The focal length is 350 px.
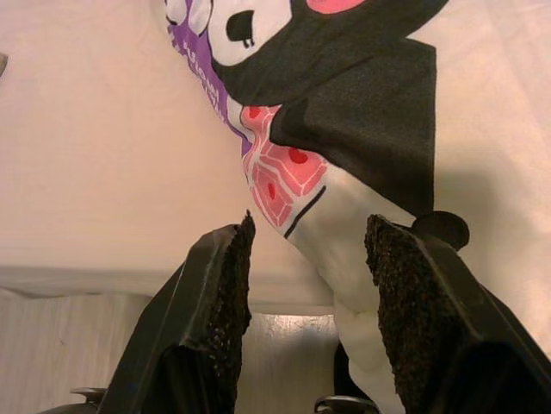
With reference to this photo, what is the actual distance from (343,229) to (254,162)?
0.058m

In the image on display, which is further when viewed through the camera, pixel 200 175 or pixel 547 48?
pixel 200 175

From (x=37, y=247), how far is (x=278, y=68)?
0.251 metres

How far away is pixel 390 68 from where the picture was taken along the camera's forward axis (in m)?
0.131

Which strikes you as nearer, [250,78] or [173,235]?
[250,78]

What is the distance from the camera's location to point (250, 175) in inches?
7.21

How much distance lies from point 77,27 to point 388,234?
0.333 meters

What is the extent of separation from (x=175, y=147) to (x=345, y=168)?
16.6 centimetres

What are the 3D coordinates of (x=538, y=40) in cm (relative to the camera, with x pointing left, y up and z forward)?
(-9.1, 5.7, 12.0)

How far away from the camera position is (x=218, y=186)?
25.1 cm

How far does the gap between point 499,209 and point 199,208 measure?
18.9 cm

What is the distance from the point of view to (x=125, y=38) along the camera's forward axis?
29.1 cm

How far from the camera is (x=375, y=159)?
13.1 cm

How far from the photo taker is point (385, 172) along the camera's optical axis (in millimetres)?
130

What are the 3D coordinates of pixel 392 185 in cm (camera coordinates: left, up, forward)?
(-4.3, 0.7, 12.9)

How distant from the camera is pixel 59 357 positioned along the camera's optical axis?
2.527ft

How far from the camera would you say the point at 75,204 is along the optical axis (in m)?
0.277

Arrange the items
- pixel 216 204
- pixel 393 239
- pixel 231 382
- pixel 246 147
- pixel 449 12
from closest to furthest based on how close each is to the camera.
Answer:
pixel 231 382, pixel 393 239, pixel 449 12, pixel 246 147, pixel 216 204

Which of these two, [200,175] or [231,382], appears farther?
[200,175]

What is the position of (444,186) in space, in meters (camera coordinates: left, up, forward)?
(-0.059, 0.006, 0.121)

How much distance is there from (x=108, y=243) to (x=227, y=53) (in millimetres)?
175

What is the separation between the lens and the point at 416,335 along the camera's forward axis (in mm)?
73

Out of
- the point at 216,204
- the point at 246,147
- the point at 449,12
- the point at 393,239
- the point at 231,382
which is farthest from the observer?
the point at 216,204
